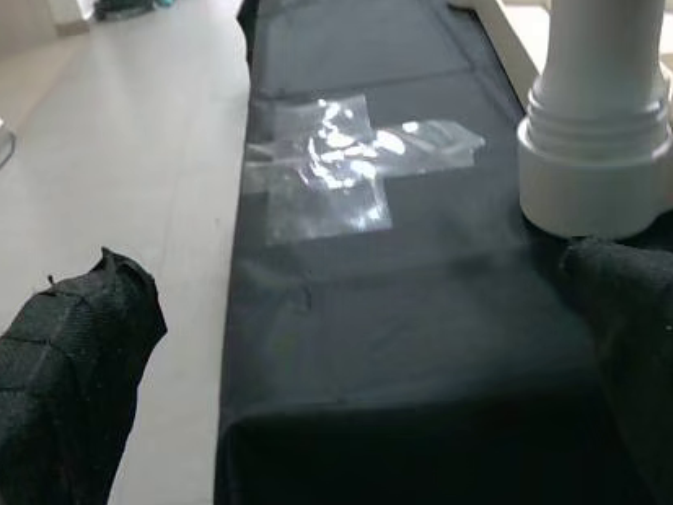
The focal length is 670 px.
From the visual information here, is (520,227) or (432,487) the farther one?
(520,227)

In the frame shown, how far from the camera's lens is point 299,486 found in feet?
0.707

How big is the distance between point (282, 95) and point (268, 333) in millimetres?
246

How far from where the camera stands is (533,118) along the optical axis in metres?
0.257

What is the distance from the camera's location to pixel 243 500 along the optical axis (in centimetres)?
21.6

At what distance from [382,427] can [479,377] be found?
1.41 inches

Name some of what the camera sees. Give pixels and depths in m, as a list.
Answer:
- corner socket [589,176]: 0.248 m

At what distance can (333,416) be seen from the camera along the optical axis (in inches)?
8.38

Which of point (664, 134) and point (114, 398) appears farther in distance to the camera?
point (664, 134)

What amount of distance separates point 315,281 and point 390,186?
8.2cm

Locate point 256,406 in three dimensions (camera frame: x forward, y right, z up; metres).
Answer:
(0.219, -0.026, -0.050)

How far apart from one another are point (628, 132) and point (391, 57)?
26.7 cm

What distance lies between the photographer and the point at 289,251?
0.955 ft

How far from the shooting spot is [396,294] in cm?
25.8

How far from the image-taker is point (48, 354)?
0.237ft

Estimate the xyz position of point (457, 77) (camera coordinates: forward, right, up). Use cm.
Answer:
(43.8, 8.0, 11.5)

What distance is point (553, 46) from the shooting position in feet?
0.790
